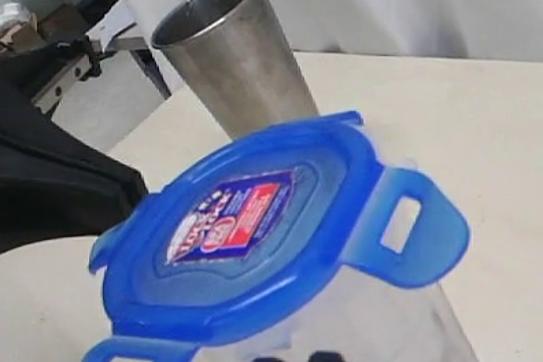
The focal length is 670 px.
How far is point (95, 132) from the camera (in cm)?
307.3
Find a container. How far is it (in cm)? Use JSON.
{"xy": [266, 254], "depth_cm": 17.8}
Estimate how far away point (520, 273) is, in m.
0.379
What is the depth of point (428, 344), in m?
0.213
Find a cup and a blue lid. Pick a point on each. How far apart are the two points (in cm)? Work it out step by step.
Cup: pixel (224, 41), depth ≈ 45.8 cm
Blue lid: pixel (221, 254), depth ≈ 18.9 cm
Gap across the image ≈ 14.1 cm
Depth gap = 45.8 − 18.9 = 26.9 cm
Straight-line distance = √(gap across the image² + depth gap²) = √(14.1² + 26.9²) = 30.4 cm
